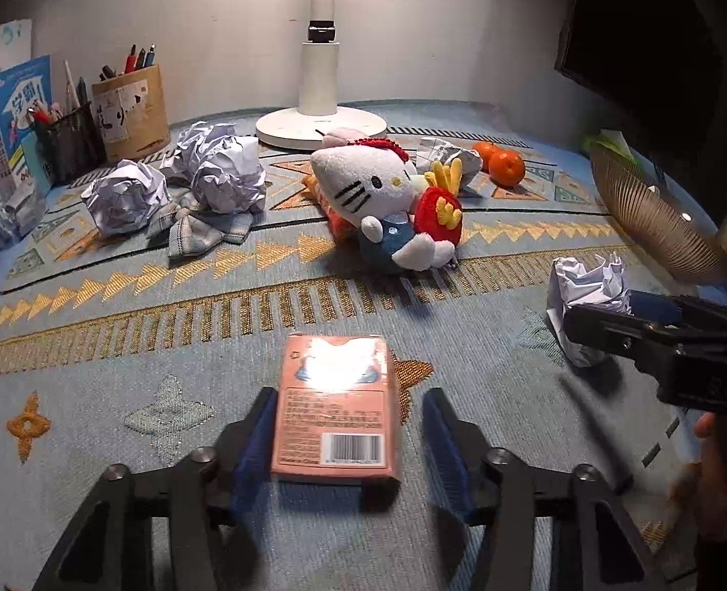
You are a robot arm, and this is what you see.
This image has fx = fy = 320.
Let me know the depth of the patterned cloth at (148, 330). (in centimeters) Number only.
14.0

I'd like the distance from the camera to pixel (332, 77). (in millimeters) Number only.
327

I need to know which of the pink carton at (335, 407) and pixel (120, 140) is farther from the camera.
pixel (120, 140)

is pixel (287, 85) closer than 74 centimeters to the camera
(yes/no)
Yes

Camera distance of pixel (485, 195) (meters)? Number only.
0.278

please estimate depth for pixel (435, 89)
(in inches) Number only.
17.2

